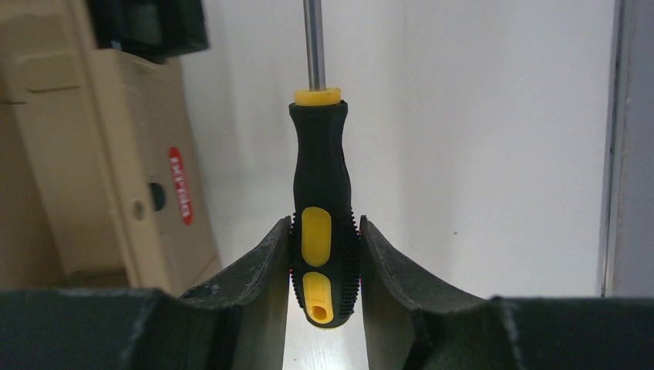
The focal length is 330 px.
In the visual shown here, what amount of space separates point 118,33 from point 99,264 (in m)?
0.320

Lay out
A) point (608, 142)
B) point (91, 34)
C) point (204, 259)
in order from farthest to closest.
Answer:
point (608, 142) > point (204, 259) > point (91, 34)

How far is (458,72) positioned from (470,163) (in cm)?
10.4

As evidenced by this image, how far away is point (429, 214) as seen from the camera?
0.398m

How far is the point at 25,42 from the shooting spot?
1.176 ft

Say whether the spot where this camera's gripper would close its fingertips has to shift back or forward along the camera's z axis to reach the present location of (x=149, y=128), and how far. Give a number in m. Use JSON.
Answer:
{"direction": "forward", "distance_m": 0.082}

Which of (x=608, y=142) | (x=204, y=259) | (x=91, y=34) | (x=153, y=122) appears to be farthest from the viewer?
(x=608, y=142)

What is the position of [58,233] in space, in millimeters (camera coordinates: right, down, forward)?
(-329, 59, 399)

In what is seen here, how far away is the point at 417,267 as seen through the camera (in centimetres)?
8.9

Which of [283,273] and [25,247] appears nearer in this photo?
[283,273]

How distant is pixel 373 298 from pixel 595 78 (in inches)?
17.00

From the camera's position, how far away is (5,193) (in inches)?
13.64

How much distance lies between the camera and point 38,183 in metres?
0.384

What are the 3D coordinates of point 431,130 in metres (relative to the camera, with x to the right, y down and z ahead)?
(0.116, -0.062, 0.379)

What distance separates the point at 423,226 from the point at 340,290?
11.42 inches

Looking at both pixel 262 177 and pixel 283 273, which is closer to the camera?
pixel 283 273

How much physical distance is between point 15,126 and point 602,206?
685 mm

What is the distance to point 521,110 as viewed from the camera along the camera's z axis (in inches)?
14.69

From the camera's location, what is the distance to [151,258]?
0.227 m

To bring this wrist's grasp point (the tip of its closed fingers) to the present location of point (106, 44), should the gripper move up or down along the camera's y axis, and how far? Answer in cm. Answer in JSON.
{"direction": "up", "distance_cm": 10.8}

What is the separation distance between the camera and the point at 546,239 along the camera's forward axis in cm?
40.3

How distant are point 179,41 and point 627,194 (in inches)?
19.79

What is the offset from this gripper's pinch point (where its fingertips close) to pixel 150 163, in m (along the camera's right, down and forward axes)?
(-0.122, -0.032, 0.080)

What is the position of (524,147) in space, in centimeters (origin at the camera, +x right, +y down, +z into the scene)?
(22.5, -4.3, 38.1)

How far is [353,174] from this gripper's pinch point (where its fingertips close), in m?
0.244

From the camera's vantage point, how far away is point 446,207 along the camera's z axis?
396 millimetres

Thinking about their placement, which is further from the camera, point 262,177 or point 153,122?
point 262,177
